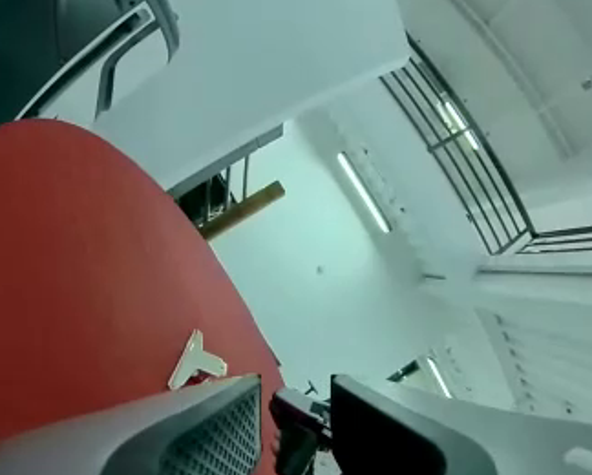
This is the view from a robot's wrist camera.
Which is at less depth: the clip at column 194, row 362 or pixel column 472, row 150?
The clip at column 194, row 362.

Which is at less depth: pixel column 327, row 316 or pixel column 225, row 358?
Pixel column 225, row 358.

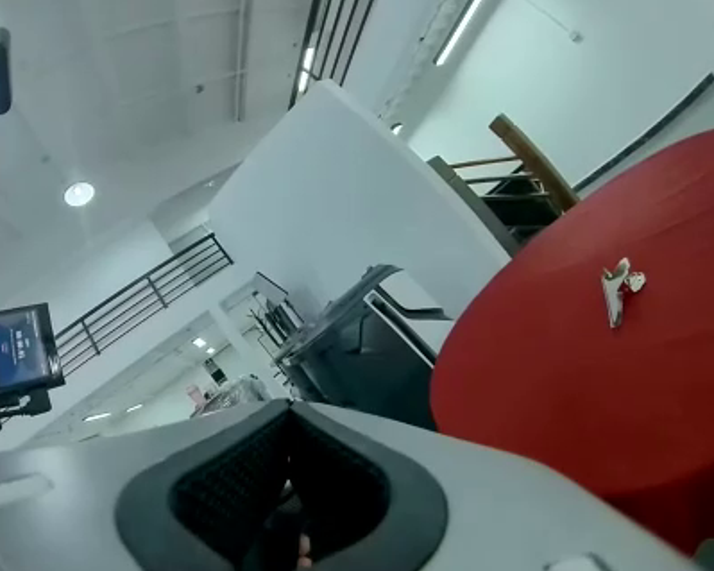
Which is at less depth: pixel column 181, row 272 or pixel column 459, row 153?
Pixel column 459, row 153.

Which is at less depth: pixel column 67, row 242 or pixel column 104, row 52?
Pixel column 104, row 52.

